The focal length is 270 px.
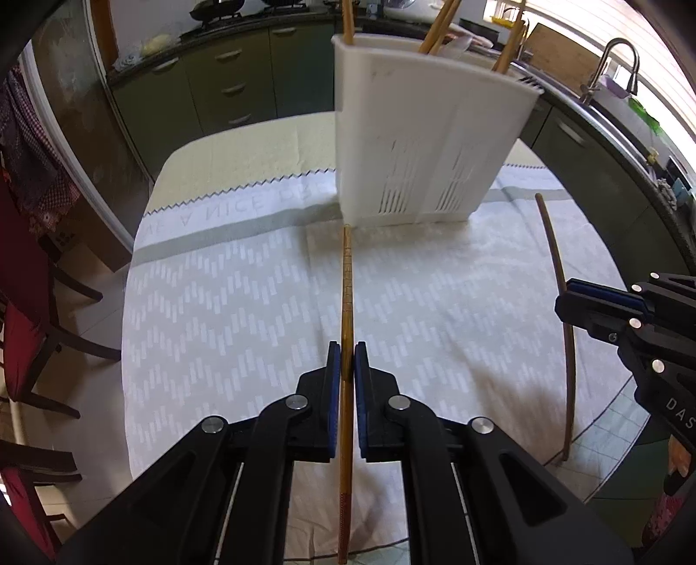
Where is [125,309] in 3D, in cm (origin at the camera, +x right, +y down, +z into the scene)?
(-21.1, 2.3, 19.1)

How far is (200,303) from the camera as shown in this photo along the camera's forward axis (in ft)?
0.65

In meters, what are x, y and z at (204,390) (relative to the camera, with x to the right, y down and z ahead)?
(-0.104, 0.077, 0.167)

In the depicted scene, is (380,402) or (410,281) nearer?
(380,402)

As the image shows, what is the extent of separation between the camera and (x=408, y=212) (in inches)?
8.85

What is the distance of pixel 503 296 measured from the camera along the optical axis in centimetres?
21.2

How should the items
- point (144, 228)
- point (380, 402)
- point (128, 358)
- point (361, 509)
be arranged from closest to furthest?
point (380, 402) → point (361, 509) → point (128, 358) → point (144, 228)

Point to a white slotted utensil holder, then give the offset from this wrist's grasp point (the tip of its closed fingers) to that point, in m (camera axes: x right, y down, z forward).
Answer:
(429, 131), offset (0.054, -0.135, 0.016)

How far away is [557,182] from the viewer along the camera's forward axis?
12.36 inches

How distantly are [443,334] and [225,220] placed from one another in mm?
223

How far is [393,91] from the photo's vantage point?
0.388 ft

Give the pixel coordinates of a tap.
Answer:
[601, 66]

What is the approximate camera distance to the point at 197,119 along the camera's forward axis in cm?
112.4

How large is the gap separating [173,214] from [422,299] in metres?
0.27

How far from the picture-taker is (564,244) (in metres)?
0.25

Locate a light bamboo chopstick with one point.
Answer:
(347, 283)

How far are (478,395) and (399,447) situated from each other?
0.464ft

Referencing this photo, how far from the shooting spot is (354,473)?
147 millimetres

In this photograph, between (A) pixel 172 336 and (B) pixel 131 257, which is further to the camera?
(B) pixel 131 257

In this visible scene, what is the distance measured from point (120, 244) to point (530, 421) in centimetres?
144.5
